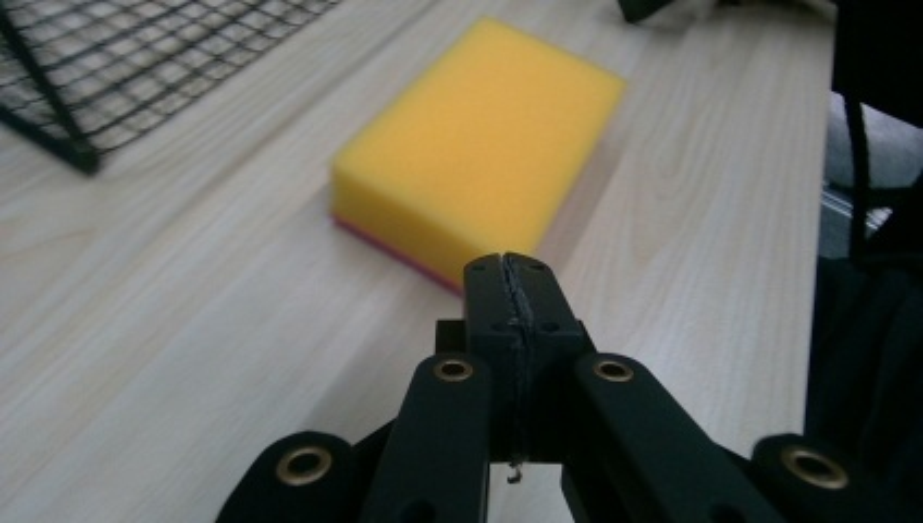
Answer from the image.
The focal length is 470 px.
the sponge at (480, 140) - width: 6.8 centimeters
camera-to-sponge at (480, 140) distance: 16.5 centimeters
